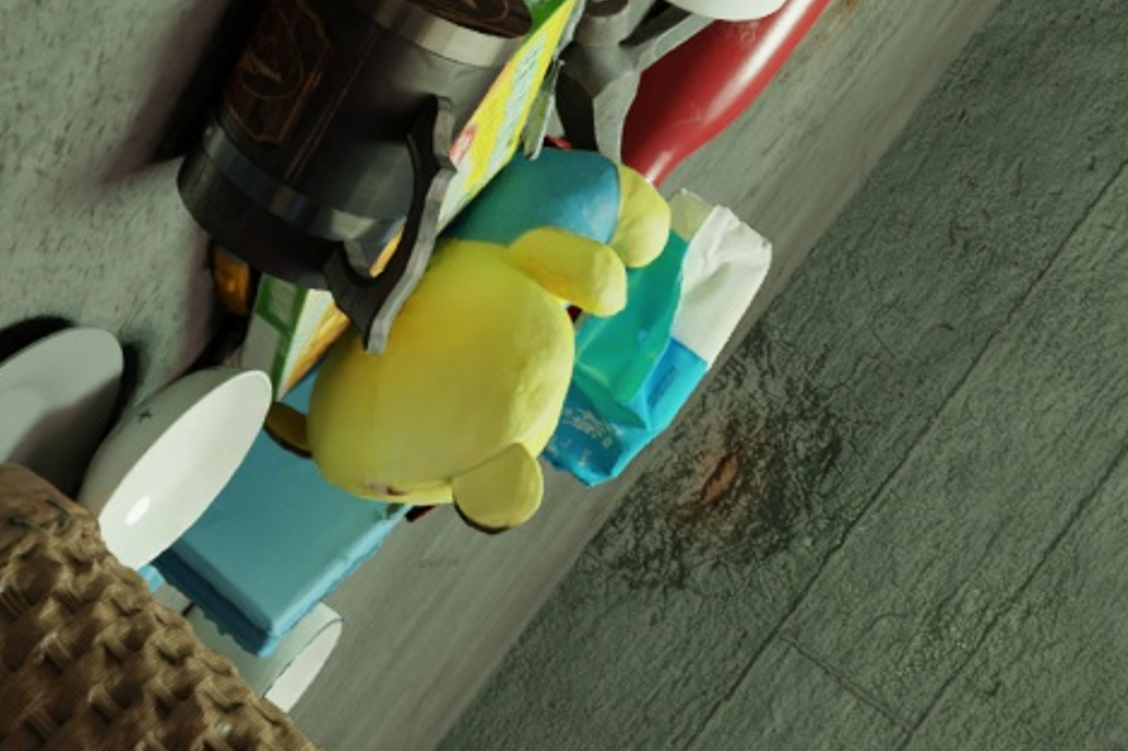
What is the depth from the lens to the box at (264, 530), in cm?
107.6
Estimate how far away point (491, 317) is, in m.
1.170
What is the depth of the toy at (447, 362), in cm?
98.3
